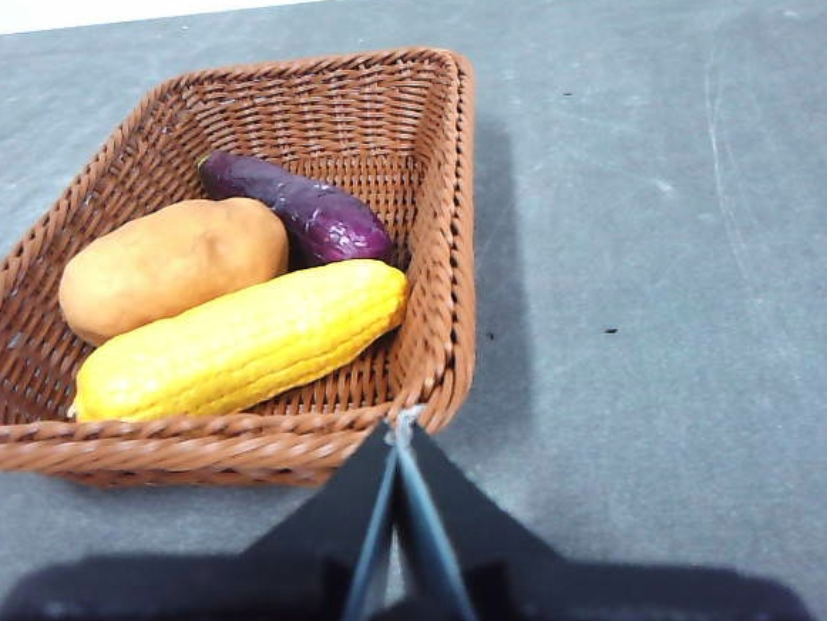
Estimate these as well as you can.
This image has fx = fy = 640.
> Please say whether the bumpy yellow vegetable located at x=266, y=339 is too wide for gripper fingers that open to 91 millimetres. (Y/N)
N.
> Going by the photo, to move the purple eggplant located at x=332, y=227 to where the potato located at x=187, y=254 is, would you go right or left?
Left.
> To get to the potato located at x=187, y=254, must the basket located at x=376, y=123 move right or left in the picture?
Left.
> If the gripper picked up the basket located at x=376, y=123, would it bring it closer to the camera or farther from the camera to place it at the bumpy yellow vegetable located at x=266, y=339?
Closer.
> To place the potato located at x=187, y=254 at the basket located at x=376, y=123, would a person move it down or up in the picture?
Up.
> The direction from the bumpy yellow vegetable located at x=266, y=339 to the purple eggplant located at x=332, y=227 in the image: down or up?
Up.
